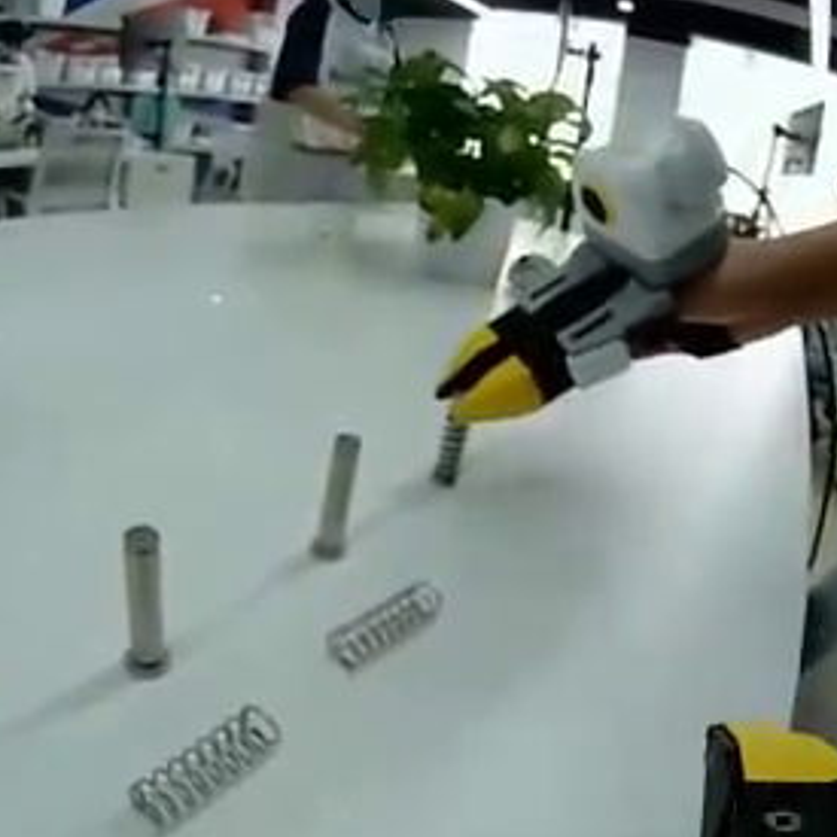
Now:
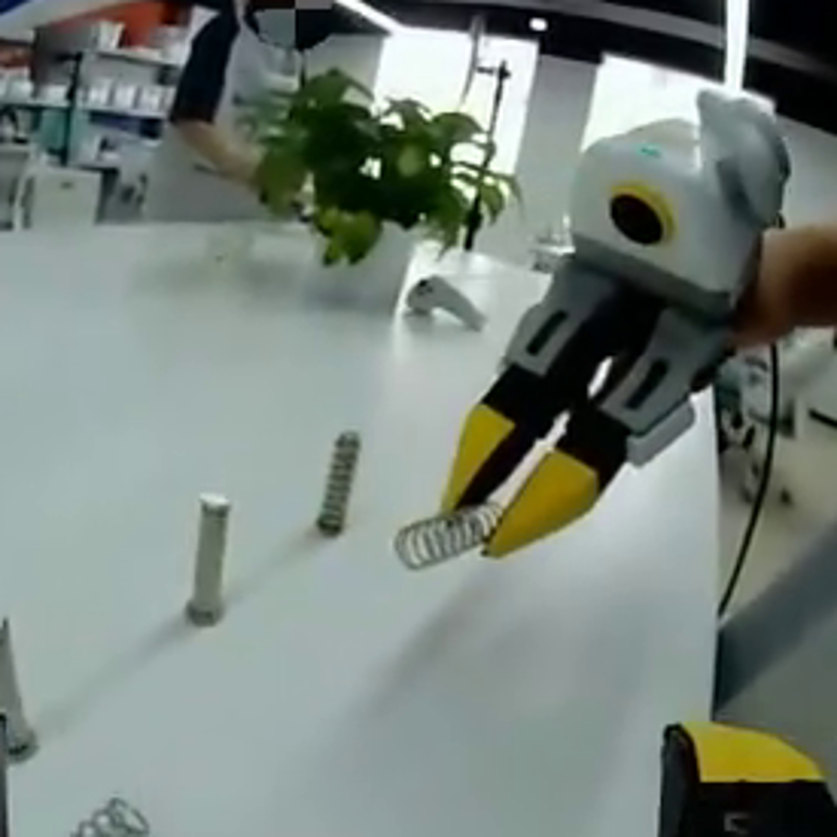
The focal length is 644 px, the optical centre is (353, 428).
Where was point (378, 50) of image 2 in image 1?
[468, 33]
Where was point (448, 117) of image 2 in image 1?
[545, 96]
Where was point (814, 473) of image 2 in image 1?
out of view
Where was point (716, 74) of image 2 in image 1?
[802, 55]
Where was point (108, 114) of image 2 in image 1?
[199, 99]
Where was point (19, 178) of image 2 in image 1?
[114, 161]
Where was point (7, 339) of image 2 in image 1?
[121, 307]
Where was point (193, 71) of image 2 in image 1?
[289, 50]
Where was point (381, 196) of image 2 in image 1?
[482, 174]
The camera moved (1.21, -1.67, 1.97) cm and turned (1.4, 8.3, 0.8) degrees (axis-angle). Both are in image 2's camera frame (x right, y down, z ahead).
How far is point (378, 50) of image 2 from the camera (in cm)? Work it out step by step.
Same point in image 1: (468, 33)
Lens distortion: too large to triangulate
Estimated depth ≈ 493.5 cm
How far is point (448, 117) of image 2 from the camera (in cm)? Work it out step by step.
Same point in image 1: (545, 96)
Lens distortion: too large to triangulate
Estimated depth ≈ 81.8 cm
